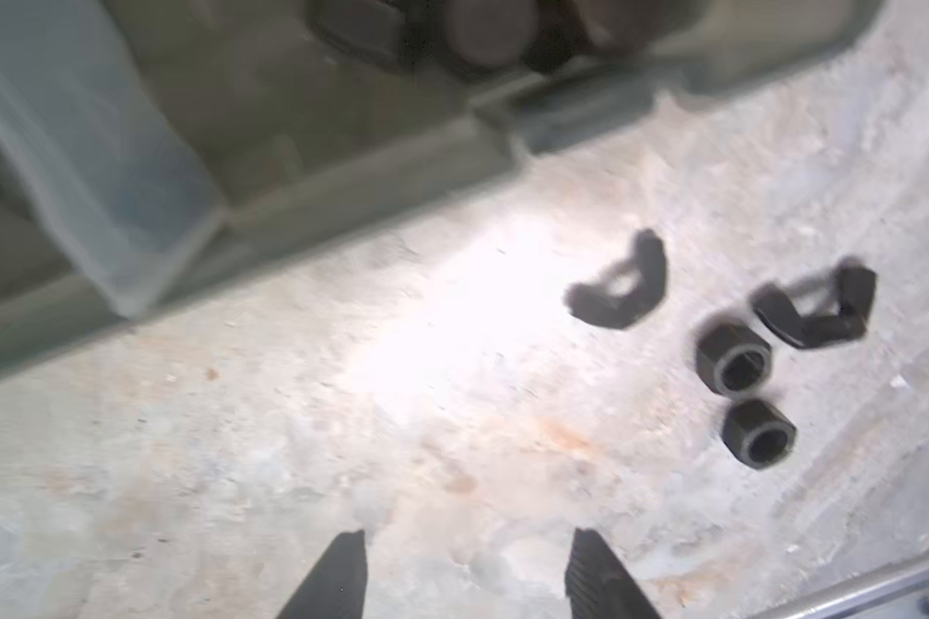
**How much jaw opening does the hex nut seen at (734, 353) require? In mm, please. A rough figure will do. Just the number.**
26

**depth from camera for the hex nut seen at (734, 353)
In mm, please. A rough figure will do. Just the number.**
168

